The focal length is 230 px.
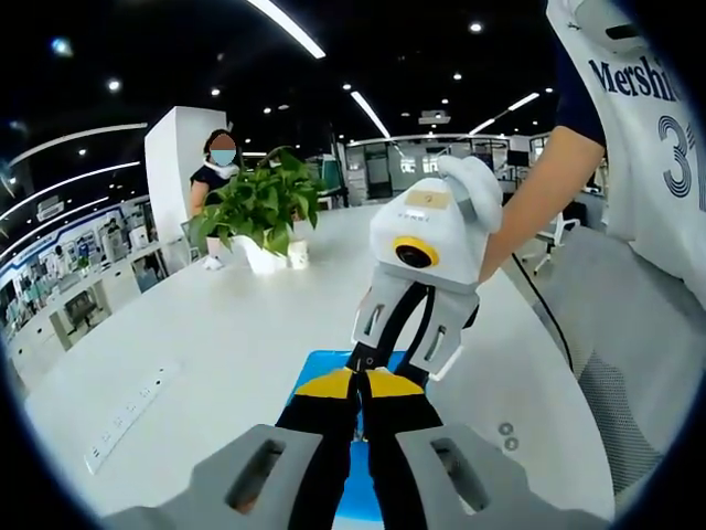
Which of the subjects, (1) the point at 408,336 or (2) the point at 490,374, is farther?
(1) the point at 408,336

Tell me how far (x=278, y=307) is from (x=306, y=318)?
85 mm

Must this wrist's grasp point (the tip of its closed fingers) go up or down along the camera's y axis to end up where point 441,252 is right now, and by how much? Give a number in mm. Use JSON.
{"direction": "up", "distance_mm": 67}

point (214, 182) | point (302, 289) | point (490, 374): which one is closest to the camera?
point (490, 374)

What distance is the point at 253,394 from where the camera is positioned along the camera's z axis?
24.0 centimetres

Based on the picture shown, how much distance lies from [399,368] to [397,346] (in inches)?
6.46

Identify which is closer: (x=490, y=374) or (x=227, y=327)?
(x=490, y=374)

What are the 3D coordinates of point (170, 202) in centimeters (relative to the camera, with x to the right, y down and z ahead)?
(-253.3, -87.5, 232.5)

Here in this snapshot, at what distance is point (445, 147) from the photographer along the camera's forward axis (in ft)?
15.483

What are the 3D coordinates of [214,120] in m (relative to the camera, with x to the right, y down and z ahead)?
(-2.193, -2.249, 2.565)

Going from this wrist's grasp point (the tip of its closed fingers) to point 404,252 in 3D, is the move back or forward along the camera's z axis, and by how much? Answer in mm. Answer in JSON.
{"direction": "forward", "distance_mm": 23}

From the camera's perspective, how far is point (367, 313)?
177 millimetres

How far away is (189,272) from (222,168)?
2.530 ft

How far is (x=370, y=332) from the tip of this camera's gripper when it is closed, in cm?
5.4

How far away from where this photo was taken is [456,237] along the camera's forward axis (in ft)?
0.378

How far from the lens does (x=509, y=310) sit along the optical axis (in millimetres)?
327

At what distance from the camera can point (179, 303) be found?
51.4cm

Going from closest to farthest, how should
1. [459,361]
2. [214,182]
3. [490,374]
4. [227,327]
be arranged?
[490,374] < [459,361] < [227,327] < [214,182]

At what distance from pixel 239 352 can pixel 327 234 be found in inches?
29.35

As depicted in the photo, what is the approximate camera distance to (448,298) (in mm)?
156

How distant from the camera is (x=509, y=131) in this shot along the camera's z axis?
4.213m

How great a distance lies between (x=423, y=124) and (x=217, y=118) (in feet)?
14.262

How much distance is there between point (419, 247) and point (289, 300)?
1.287ft

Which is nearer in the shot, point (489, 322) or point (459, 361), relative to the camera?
point (459, 361)

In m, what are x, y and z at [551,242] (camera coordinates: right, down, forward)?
(1.736, -0.221, 1.542)

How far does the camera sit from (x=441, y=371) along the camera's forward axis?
13.8cm

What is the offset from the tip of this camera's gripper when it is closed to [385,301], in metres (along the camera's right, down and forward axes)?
(0.018, -0.032, 0.059)
